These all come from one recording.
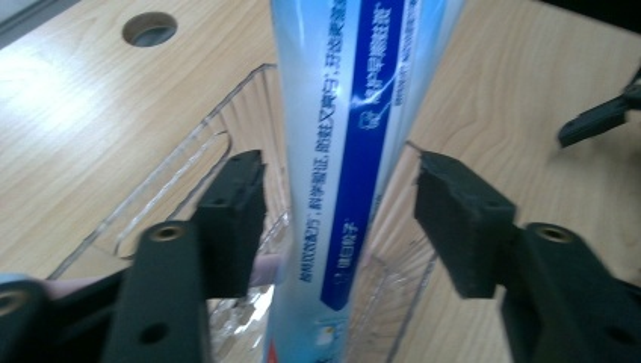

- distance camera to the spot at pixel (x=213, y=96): 26.4 centimetres
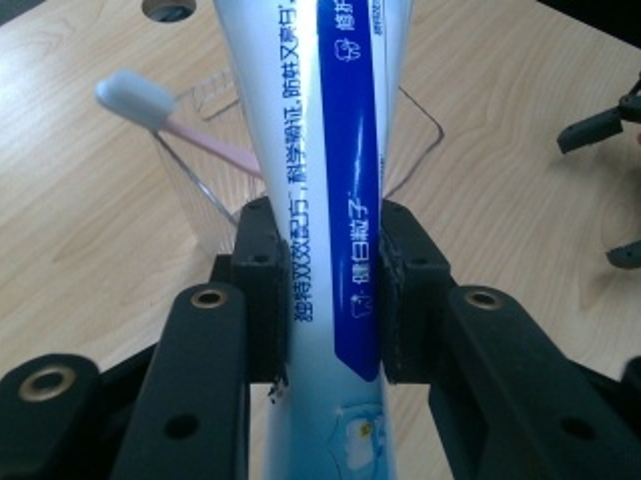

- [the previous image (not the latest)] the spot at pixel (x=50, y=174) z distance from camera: 22.7 centimetres
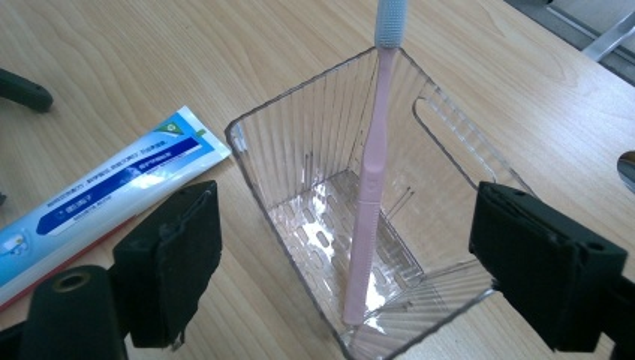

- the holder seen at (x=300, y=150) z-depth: 19.1 centimetres
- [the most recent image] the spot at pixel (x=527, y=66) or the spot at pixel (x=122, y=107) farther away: the spot at pixel (x=527, y=66)
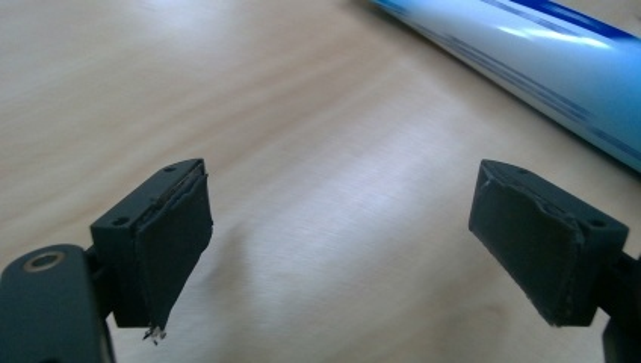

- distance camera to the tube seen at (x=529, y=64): 13.0 centimetres
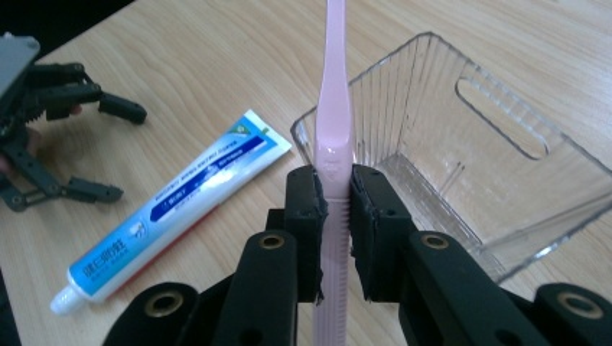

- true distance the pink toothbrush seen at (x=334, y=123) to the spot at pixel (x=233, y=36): 31.3 centimetres
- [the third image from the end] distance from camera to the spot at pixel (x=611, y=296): 6.1 centimetres
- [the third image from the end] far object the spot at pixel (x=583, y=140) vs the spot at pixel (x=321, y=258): the spot at pixel (x=583, y=140)
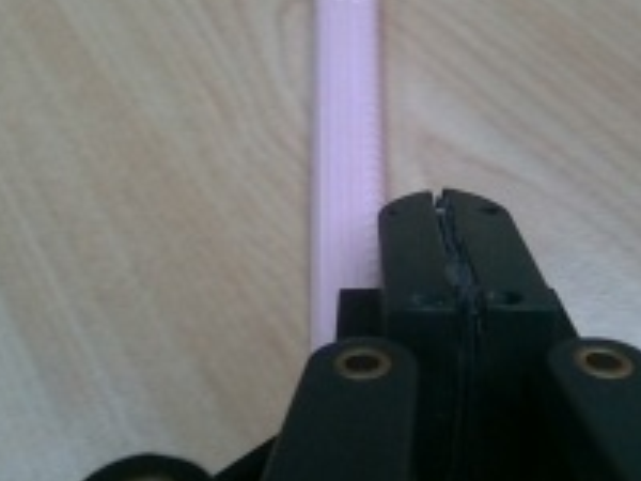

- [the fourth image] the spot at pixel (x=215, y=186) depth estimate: 13.0 centimetres
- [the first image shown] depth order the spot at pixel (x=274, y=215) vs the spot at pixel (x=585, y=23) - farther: the spot at pixel (x=585, y=23)
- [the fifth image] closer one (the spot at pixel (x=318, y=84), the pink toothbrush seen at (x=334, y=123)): the pink toothbrush seen at (x=334, y=123)
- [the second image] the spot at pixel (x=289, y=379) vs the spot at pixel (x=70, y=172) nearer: the spot at pixel (x=289, y=379)
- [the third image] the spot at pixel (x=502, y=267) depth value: 8.4 centimetres
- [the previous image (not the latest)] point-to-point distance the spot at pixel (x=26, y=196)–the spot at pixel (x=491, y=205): 32.7 centimetres
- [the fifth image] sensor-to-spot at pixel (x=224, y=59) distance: 34.0 centimetres
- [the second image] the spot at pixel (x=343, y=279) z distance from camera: 9.1 centimetres
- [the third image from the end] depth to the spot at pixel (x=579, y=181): 13.1 centimetres
